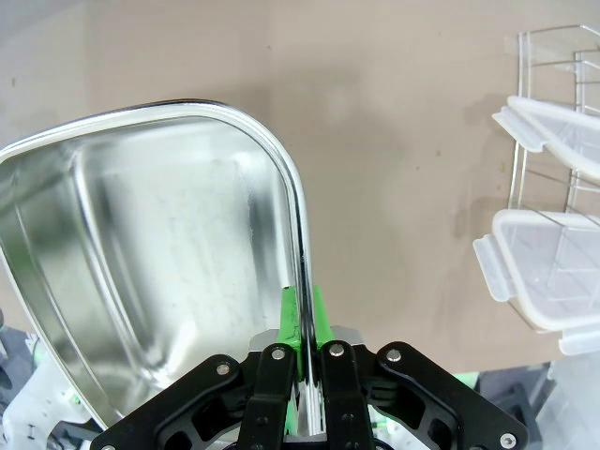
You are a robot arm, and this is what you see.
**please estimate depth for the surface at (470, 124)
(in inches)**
It's roughly 12.1 inches from the lens.

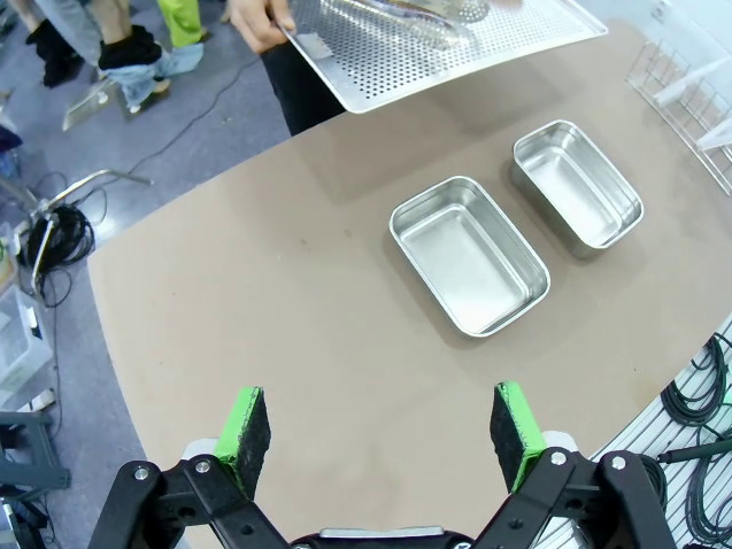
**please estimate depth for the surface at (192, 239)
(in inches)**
It's roughly 21.7 inches from the lens.

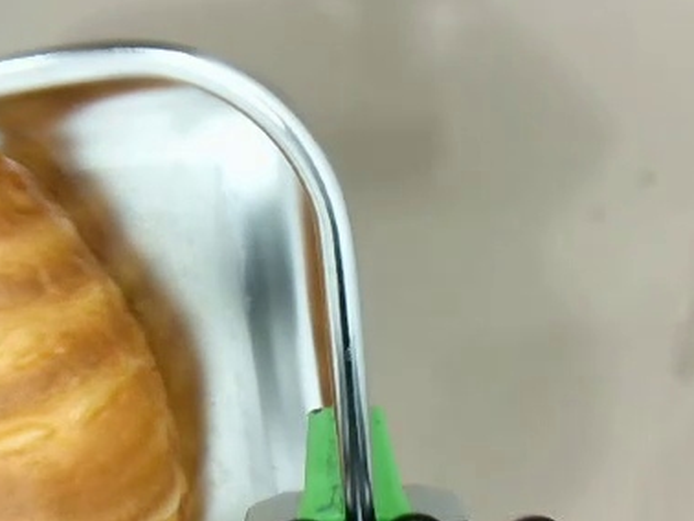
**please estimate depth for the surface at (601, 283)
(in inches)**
It's roughly 10.7 inches from the lens.

